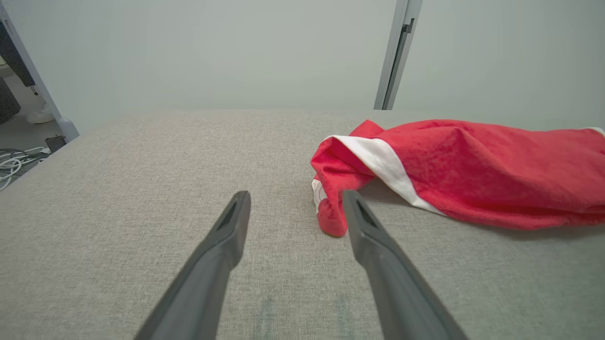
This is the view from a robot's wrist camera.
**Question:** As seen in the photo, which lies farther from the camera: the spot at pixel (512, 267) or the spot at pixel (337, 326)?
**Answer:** The spot at pixel (512, 267).

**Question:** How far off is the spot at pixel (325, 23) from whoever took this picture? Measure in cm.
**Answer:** 58.4 cm.

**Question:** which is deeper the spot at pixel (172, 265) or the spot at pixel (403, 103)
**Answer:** The spot at pixel (403, 103).

